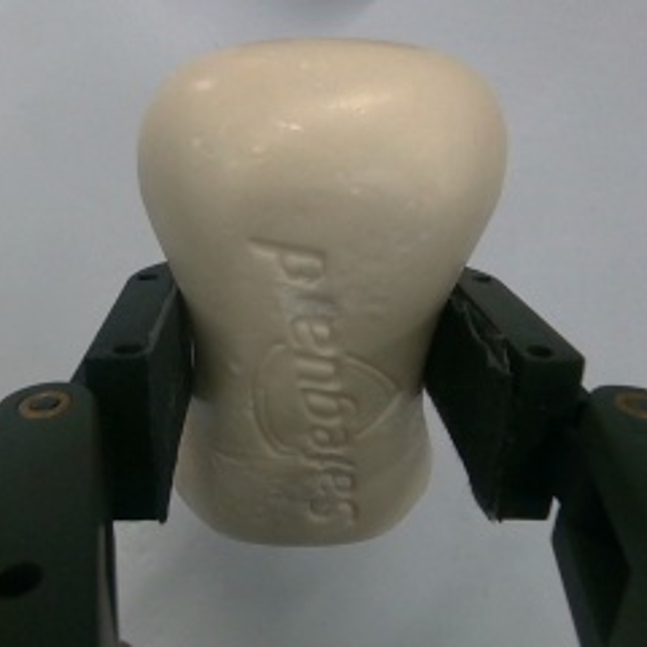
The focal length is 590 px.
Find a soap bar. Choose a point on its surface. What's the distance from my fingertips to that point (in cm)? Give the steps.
Where the fingertips would meet: pixel (298, 298), depth ≈ 10.8 cm
Soap bar: pixel (322, 146), depth ≈ 7.8 cm
Ahead = object depth - fingertip depth = 7.8 - 10.8 = -3.0 cm
Right of the fingertips ≈ 0.2 cm
Down from the fingertips ≈ -1.9 cm
Straight-line distance = sqrt(ahead^2 + right^2 + down^2) = sqrt((-3.0)^2 + 0.2^2 + (-1.9)^2) = 3.6 cm
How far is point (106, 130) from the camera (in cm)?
19.8
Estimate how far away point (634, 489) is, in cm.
6.1
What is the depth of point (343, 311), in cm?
8.7
